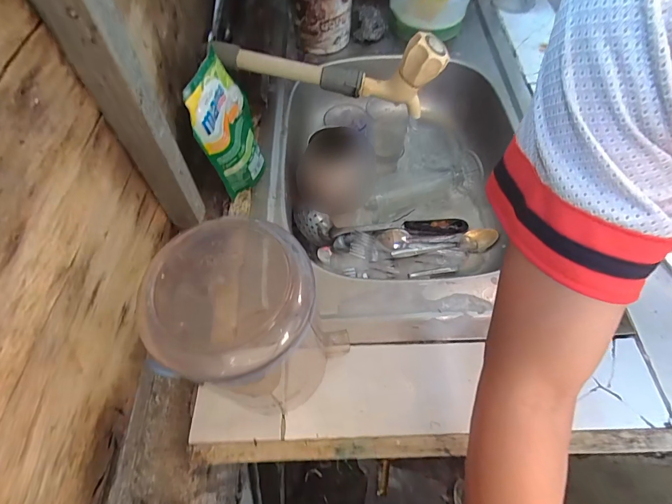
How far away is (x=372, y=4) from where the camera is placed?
0.70 metres

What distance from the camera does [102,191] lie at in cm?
27.8

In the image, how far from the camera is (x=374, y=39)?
0.68 metres

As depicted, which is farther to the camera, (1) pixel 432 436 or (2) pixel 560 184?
(1) pixel 432 436

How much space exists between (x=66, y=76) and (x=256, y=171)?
279mm

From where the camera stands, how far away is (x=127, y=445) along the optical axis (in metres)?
0.34

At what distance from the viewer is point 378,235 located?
23.24 inches

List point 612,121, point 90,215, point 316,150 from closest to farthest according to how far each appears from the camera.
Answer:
point 612,121 < point 90,215 < point 316,150

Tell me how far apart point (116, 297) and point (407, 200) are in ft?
1.46

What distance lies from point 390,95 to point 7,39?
37.3cm

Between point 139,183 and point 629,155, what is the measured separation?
37.4 cm

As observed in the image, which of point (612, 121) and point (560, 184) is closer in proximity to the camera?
point (612, 121)

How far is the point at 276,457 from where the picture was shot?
343 mm

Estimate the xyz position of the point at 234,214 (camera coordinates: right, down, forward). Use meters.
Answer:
(-0.143, -0.054, 0.485)

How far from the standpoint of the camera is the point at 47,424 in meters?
0.24

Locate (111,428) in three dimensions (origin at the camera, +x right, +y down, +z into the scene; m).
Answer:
(-0.209, 0.165, 0.320)

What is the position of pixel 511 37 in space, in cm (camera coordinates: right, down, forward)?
(34.7, -42.5, 68.1)

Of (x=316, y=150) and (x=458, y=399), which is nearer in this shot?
(x=458, y=399)

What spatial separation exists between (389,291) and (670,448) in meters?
0.32

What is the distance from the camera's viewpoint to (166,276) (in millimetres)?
217

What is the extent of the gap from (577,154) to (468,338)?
0.27 metres

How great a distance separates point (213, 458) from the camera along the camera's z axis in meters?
0.34

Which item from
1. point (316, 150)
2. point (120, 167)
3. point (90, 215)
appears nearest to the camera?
point (90, 215)
